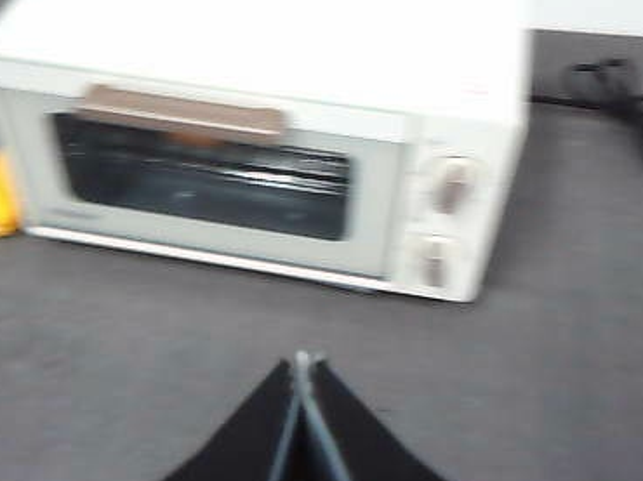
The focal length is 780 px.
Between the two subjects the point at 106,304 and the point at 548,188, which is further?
the point at 548,188

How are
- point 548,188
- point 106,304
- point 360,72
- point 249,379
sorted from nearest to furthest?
point 360,72
point 249,379
point 106,304
point 548,188

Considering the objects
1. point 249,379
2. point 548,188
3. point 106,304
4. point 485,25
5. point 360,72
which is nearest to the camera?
point 360,72

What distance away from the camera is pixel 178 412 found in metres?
0.558

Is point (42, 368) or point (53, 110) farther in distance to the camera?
point (42, 368)

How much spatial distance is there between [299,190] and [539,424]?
239mm

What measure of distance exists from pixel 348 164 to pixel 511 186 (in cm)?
26.4

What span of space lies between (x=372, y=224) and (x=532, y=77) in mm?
385

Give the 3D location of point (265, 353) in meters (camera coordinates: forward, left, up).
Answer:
(0.595, 0.043, -0.086)

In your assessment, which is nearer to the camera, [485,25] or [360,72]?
[360,72]

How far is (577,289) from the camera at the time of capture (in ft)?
2.137

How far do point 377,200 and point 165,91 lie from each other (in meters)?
0.160

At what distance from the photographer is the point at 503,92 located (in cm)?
49.1

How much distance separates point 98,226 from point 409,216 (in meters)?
0.248

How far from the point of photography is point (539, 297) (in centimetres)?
64.3

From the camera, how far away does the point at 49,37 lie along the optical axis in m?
0.512

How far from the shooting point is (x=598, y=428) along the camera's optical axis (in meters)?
0.564

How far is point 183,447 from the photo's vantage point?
54.0 cm

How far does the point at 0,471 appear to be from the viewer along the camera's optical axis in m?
0.520

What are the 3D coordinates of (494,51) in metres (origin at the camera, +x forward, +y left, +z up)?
(0.521, -0.115, 0.126)

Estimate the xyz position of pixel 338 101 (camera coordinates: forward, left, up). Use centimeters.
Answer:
(48.3, -1.0, 8.6)

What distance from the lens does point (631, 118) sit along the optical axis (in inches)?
30.51

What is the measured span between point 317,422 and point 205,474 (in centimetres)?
2.1
